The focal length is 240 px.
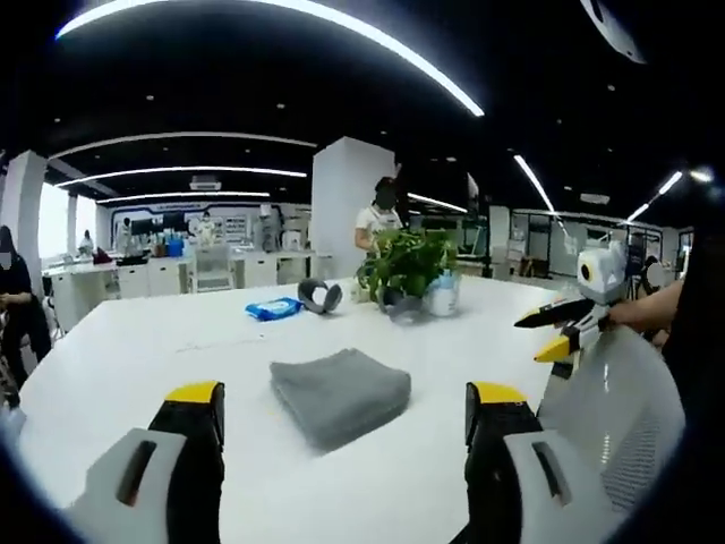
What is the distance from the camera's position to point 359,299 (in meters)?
0.926

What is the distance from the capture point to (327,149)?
381.3 cm

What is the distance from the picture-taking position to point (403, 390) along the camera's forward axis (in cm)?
33.5

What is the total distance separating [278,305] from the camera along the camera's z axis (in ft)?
2.549

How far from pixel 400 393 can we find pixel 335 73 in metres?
3.009

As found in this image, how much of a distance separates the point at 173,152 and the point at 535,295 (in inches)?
224.34

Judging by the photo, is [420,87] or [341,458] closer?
[341,458]

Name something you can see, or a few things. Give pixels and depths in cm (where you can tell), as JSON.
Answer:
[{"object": "white tabletop", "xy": [147, 363]}, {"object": "folded grey towel", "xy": [340, 394], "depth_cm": 31.1}]

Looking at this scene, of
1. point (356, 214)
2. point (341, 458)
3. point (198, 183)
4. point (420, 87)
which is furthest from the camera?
point (198, 183)

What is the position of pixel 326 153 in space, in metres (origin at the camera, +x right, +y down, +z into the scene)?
(-0.494, -2.150, 3.842)

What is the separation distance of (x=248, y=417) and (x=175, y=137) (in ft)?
15.397

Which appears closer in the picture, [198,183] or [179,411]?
[179,411]

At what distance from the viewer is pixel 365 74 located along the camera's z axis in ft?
6.631

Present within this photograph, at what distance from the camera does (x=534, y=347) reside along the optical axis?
0.500m

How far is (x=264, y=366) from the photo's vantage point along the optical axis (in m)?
0.434

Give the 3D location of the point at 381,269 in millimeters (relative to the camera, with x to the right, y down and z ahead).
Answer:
(93, -22, 843)

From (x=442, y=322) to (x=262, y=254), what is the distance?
107.70 inches

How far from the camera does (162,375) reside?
1.057ft
